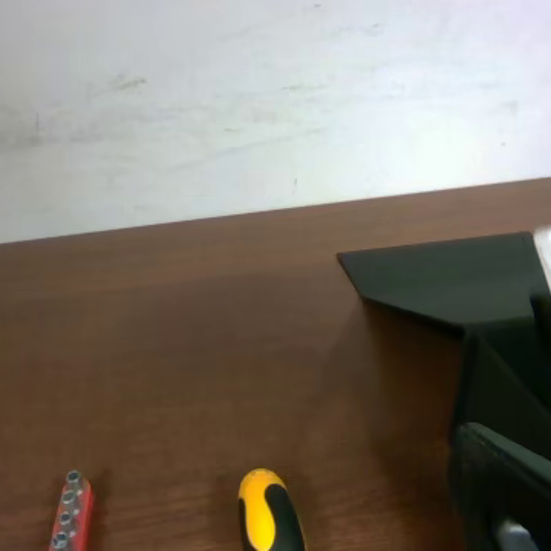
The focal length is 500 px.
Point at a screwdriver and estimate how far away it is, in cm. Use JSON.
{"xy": [268, 513], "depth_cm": 23.9}
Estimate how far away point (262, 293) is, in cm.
47.2
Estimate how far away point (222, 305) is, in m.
0.463
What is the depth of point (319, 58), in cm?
55.8
